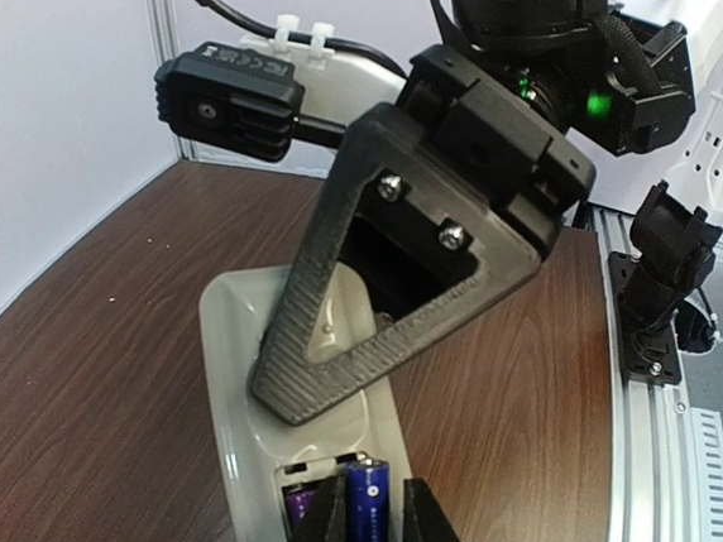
lens-to-spot at pixel (325, 124) distance: 146 mm
the spot at pixel (336, 118) camera distance: 147 mm
closer one (the spot at pixel (638, 387), the spot at pixel (479, 255)): The spot at pixel (479, 255)
larger camera distance the spot at pixel (188, 164) or the spot at pixel (544, 235): The spot at pixel (188, 164)
camera-to-spot at pixel (489, 263) distance: 107 mm
